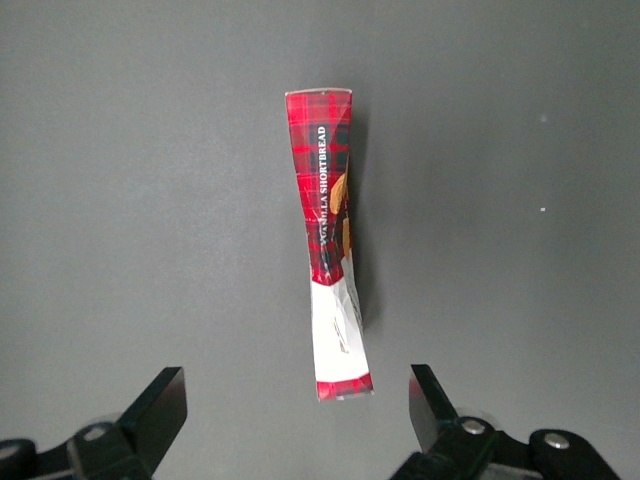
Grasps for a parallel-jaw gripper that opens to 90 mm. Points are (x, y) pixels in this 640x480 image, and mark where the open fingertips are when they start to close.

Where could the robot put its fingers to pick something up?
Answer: [[293, 245], [362, 239]]

